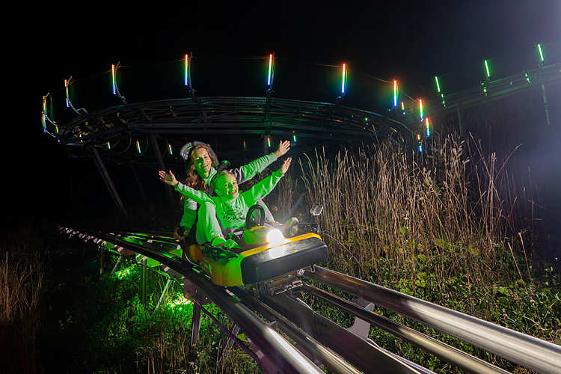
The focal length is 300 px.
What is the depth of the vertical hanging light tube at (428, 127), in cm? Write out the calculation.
Edges: (427, 117), (428, 137)
Physical size ≈ 31.1 cm
Apparent size = √((428 - 427)² + (137 - 117)²) = 20 px
Depth = focal length · physical size / apparent size = 300 · 31.1 / 20 = 466.5 cm
